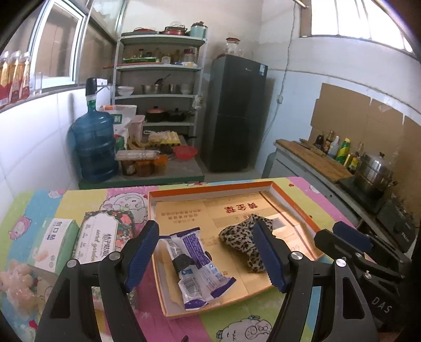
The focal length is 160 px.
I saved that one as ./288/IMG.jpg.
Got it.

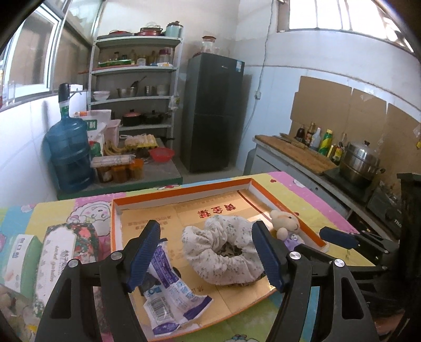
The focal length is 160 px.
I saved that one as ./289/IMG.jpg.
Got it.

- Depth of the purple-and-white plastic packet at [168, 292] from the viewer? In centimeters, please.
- The purple-and-white plastic packet at [168, 292] sits about 13.7 centimetres away.
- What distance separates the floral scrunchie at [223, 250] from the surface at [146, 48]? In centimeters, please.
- I'd say 228.0 centimetres.
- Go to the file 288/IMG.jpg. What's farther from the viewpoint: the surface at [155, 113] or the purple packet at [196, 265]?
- Looks like the surface at [155, 113].
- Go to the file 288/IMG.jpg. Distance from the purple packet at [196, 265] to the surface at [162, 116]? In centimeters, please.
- That's roughly 190.1 centimetres.
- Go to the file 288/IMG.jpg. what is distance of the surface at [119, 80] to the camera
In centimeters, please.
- Around 154.2 centimetres.
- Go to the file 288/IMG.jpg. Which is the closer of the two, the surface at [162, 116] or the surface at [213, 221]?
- That's the surface at [213, 221].
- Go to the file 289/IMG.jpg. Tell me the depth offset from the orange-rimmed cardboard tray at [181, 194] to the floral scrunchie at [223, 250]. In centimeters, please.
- Around -11.4 centimetres, I think.
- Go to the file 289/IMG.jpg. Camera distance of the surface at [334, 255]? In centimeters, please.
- Roughly 21.3 centimetres.
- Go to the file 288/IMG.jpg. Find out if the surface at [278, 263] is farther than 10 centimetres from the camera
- no
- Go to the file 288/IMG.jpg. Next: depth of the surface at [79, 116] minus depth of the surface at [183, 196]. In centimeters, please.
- I'd say 39.1 centimetres.
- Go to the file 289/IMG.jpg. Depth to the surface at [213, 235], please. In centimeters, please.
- Somewhere near 18.2 centimetres.
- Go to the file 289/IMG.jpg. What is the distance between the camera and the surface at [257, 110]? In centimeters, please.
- The camera is 178.1 centimetres from the surface at [257, 110].
